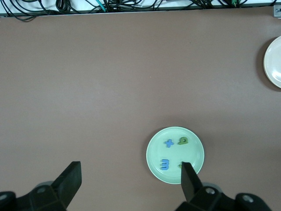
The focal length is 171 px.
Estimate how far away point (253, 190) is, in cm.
61.2
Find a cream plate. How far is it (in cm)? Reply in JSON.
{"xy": [274, 61], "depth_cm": 60.4}
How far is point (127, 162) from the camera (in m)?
0.617
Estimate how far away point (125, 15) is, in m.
0.621
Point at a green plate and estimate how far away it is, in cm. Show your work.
Pixel: (193, 153)
Endpoints: (149, 169), (199, 139)
Apparent size = √((199 - 149)² + (169 - 139)²) = 58 px
Real size ≈ 20.0 cm
Depth = focal length · real size / apparent size = 171 · 20.0 / 58 = 59.0 cm
